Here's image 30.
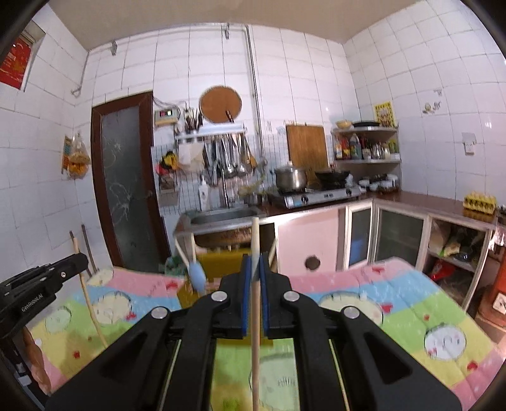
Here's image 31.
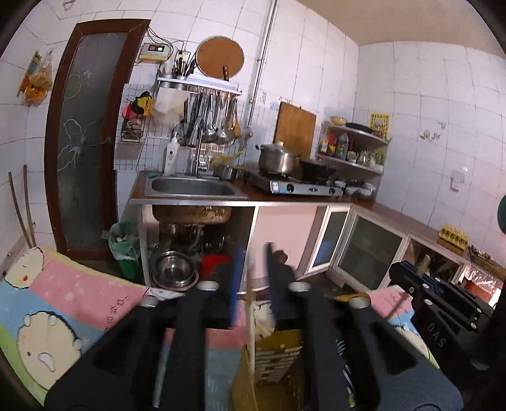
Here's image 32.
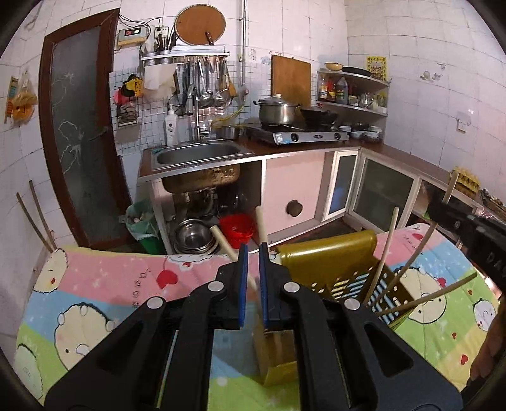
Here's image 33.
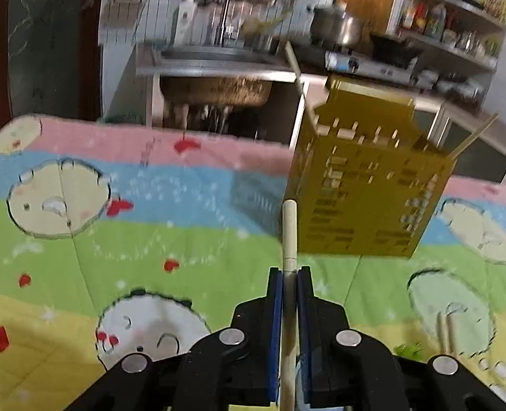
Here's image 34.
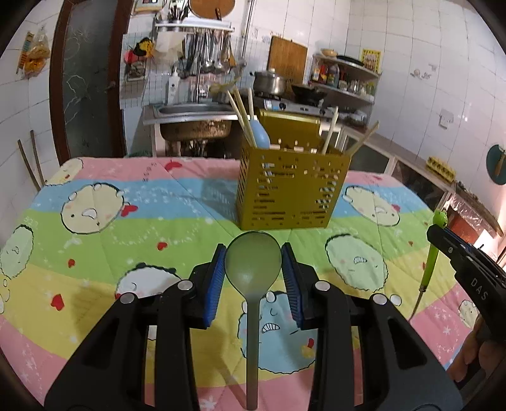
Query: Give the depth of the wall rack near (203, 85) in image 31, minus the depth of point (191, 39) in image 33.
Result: -0.23 m
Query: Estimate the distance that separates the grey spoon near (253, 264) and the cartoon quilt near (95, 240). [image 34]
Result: 0.25 m
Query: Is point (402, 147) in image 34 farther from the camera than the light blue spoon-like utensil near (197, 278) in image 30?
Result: yes
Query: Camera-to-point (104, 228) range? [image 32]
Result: 1.23 m
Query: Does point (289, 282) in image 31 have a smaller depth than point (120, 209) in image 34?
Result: yes
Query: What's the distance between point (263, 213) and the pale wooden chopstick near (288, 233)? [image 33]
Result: 0.22 m
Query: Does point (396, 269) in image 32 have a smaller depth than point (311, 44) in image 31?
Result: yes
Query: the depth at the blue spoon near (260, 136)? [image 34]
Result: 0.27 m
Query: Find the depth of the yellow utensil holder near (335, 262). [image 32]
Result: 0.16 m
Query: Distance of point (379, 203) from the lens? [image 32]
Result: 1.33 m
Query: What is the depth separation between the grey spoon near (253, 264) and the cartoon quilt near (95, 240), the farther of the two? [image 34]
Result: 0.10 m
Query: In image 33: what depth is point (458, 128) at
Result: 1.37 m
